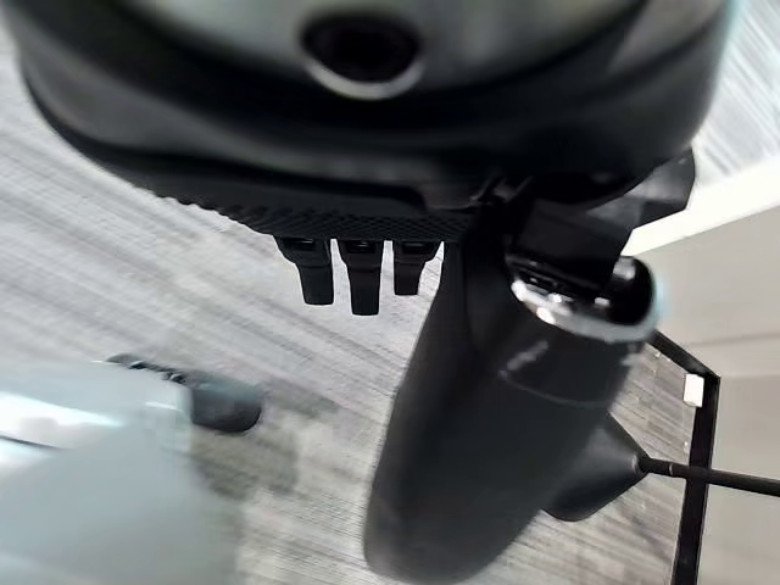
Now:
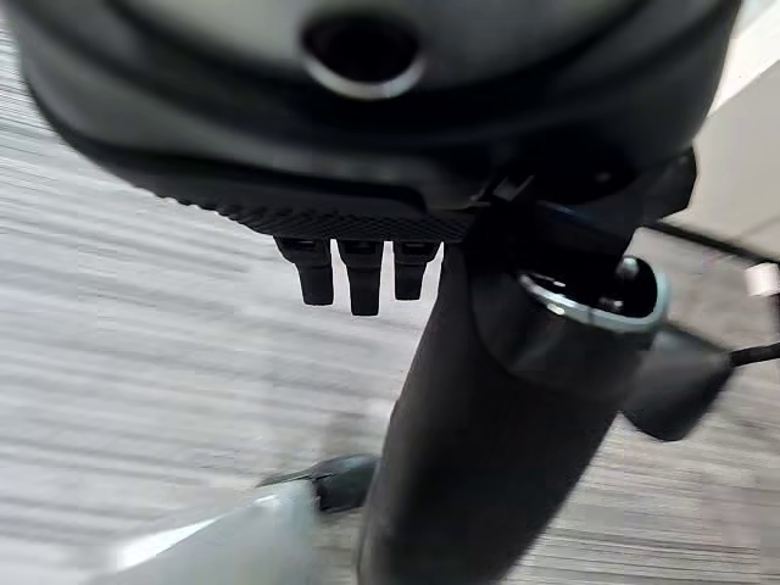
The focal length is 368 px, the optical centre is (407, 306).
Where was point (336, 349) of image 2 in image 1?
[329, 358]
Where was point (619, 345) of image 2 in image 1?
on the gripper
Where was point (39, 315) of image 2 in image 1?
[44, 236]
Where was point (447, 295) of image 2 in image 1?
on the gripper
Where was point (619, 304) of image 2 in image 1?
on the gripper
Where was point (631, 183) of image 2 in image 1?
on the gripper
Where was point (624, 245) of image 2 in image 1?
on the gripper
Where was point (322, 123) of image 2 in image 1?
on the gripper
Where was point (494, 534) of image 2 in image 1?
on the gripper
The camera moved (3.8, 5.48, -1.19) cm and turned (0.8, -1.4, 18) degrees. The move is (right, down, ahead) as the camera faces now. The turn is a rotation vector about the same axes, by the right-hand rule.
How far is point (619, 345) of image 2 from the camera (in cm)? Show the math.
Match in image 1: it moves with the camera, so can't triangulate
Depth by eye: about 7.1 cm
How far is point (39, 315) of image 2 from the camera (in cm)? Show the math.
Match in image 1: (44, 236)
Lens distortion: small
With the camera's turn undone = (44, 236) rotated by (-0.8, 1.4, -18) degrees = (58, 354)
Parallax in y = 354 - 315 = 39 px
Pixels from centre = 354 - 306 = 48 px
Depth = (focal length * move down - pixels from centre * move ahead) / parallax = (368 * 5.48 - 48 * (-1.19)) / 39 = (2016.64 - (-57.12)) / 39 = 2073.76 / 39 = 53.2 cm
